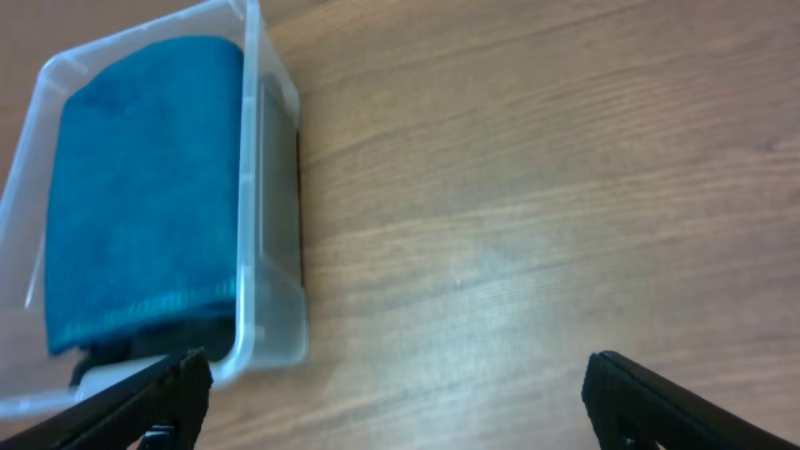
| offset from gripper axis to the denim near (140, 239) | left 228 mm, down 90 mm |
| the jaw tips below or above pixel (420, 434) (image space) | above |
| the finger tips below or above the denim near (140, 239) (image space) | below |
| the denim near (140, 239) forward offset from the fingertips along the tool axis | 245 mm |
